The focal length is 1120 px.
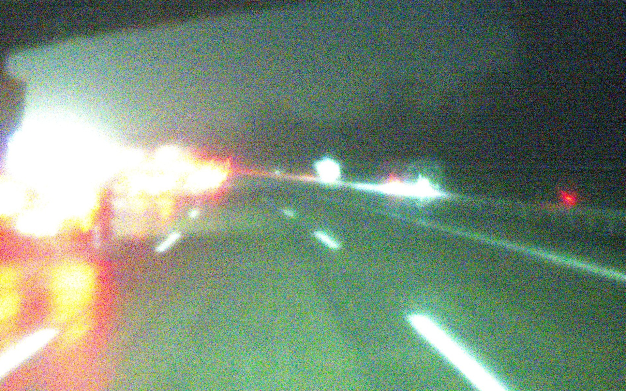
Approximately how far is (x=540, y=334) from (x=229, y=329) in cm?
295

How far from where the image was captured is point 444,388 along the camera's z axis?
767 centimetres

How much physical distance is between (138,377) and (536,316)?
5399 mm

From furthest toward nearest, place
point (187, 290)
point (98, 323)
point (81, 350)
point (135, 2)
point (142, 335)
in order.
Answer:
point (135, 2), point (187, 290), point (98, 323), point (142, 335), point (81, 350)

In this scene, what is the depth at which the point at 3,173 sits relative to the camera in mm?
18629

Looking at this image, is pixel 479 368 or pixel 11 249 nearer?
pixel 479 368

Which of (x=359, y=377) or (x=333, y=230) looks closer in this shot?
(x=359, y=377)

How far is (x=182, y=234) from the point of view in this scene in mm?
26193

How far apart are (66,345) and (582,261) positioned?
11.9 m

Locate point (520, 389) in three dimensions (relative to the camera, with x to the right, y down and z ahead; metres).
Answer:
(1.42, 1.33, 7.56)

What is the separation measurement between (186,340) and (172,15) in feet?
54.3

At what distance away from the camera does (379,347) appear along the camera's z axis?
31.8ft

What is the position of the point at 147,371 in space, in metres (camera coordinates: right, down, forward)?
(-1.23, 1.35, 8.40)

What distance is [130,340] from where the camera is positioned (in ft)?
32.5

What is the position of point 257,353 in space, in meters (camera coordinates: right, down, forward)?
(-0.44, 1.34, 9.29)

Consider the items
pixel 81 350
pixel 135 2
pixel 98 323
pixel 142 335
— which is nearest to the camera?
pixel 81 350

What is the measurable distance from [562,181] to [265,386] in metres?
45.5

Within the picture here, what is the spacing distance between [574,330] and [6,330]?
5349 millimetres

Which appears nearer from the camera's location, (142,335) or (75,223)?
(142,335)

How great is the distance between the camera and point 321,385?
7972 mm

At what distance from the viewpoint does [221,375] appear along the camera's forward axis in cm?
816

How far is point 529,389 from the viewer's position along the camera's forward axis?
757 centimetres

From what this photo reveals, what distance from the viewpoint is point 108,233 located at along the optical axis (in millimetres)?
18829
